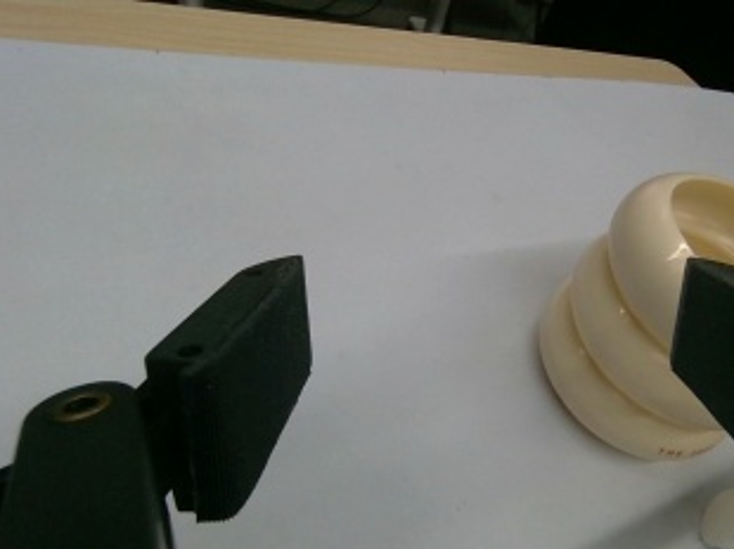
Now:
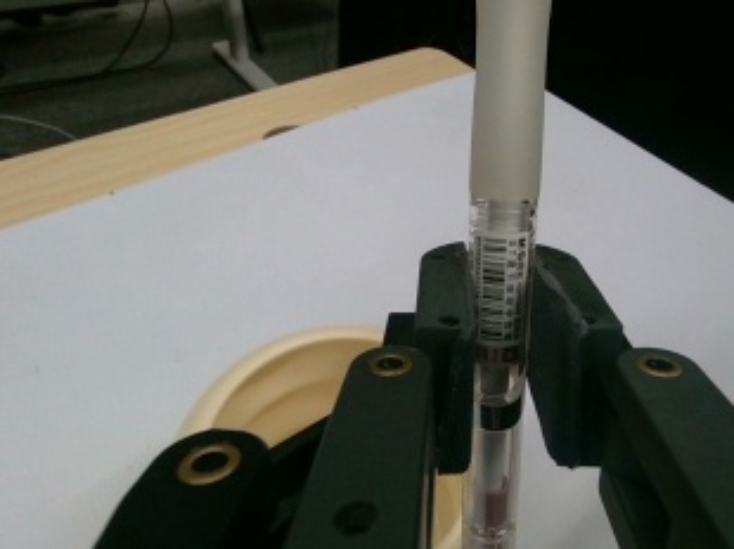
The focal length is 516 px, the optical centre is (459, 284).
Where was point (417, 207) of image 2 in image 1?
[670, 170]
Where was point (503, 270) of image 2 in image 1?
moved
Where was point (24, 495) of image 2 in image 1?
[398, 240]
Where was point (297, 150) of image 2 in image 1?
[576, 93]
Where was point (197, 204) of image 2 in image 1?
[504, 102]
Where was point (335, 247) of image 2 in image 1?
[607, 172]
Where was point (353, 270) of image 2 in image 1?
[621, 194]
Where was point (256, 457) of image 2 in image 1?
on the gripper
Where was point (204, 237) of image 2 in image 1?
[511, 127]
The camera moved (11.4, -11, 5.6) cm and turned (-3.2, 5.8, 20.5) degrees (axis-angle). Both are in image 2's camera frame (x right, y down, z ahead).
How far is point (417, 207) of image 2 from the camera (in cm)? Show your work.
Same point in image 1: (670, 170)
Lens distortion: small
Without the rotation = (670, 170) rotated by (3.2, -5.8, -20.5) degrees = (559, 87)
Shift in x = 559 - 417 = 142 px
Pixels from centre = 559 - 459 = 100 px
Depth = (focal length * move right - pixels from centre * move ahead) / shift = (516 * 11.4 - 100 * 5.6) / 142 = (5882.4 - 560) / 142 = 5322.4 / 142 = 37.5 cm
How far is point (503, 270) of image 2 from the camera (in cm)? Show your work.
Same point in image 1: it moved, so can't triangulate
Estimated depth ~ 8.7 cm
